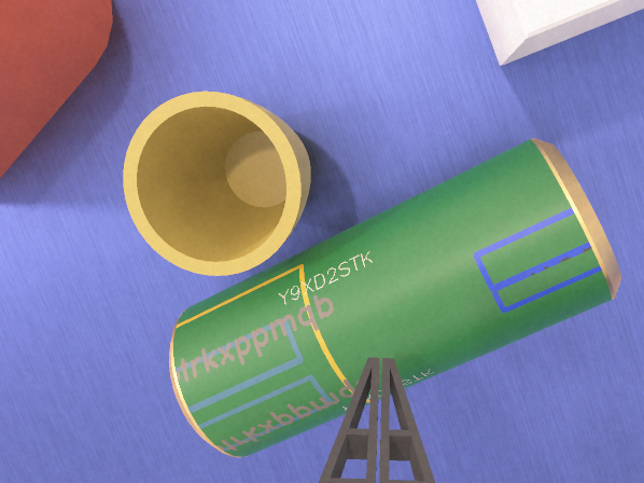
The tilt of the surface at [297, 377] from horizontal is 6 degrees.
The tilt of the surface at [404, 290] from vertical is 73 degrees.
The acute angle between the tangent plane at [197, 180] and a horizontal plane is 77 degrees.
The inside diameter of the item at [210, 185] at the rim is 44 millimeters.
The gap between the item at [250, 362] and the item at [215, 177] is 7 millimeters.
